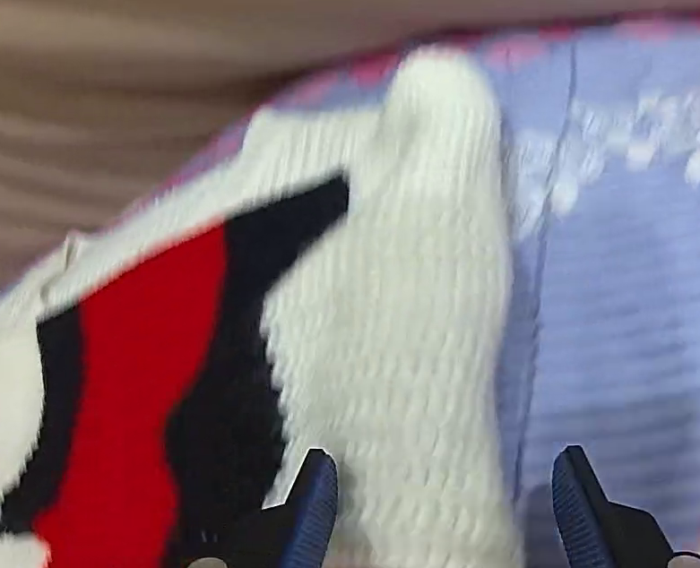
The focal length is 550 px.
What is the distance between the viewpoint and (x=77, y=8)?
282 mm

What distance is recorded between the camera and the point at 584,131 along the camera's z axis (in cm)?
15.4

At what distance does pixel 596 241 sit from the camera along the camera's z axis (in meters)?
0.131

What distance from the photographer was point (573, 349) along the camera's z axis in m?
0.119

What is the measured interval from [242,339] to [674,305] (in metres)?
0.120

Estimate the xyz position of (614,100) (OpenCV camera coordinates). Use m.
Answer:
(0.081, -0.060, 0.154)

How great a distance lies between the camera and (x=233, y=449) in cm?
14.7

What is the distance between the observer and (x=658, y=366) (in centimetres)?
10.4

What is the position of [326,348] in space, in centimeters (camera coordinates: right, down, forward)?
(-0.6, 1.6, 14.0)

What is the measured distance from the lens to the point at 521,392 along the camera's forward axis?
12.2 centimetres

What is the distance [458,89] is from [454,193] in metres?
0.044

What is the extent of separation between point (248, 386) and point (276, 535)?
73 mm

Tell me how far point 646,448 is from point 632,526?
0.028 metres

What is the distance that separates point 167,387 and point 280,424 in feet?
0.196

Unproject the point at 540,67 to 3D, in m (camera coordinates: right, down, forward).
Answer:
(0.068, -0.081, 0.186)

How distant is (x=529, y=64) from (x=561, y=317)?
0.372 feet

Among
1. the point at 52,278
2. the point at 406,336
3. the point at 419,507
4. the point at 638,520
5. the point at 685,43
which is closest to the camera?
the point at 638,520

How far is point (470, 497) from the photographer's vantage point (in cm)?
10.1

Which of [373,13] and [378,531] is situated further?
[373,13]

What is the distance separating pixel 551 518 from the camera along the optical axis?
0.103 meters

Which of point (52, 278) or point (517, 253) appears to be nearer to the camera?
point (517, 253)

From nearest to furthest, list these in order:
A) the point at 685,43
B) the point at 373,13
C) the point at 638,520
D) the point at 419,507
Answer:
the point at 638,520 < the point at 419,507 < the point at 685,43 < the point at 373,13
